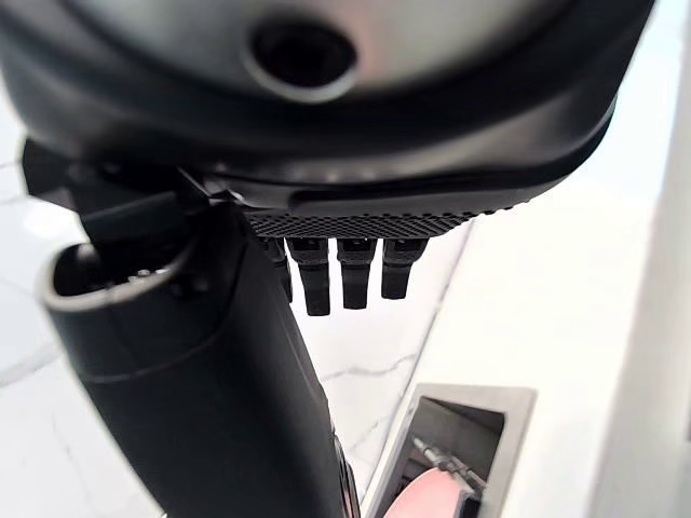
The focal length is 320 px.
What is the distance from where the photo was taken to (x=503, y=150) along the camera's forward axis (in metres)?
0.057

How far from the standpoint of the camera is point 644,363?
0.178 m

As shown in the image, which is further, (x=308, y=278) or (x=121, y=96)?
(x=308, y=278)

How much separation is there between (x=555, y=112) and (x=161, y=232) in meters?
0.066

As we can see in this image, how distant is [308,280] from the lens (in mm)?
154

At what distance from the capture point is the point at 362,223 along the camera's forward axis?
81mm

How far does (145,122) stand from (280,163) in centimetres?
2.0

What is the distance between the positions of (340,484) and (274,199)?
8.1cm

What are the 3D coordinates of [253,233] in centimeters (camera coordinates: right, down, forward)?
(-1.9, -0.8, 6.8)

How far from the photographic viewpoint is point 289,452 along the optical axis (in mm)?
67

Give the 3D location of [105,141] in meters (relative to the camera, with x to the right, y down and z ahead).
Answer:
(-0.036, -0.020, 0.049)

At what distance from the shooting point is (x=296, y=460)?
6.8cm

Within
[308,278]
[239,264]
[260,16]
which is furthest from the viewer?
[308,278]

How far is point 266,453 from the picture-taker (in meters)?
0.063

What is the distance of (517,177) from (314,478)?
0.249 feet

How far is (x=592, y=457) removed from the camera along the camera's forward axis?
180mm

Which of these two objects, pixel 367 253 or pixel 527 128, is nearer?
pixel 527 128

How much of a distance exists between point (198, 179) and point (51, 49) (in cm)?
2.3

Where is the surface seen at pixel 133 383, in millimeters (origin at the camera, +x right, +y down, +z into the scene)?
(-33, 18, 52)

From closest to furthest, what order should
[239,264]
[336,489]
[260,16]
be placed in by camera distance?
[260,16] → [239,264] → [336,489]

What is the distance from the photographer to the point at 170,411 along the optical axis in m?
0.054

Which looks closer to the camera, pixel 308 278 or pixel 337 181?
pixel 337 181

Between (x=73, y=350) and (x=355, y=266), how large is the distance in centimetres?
12.6
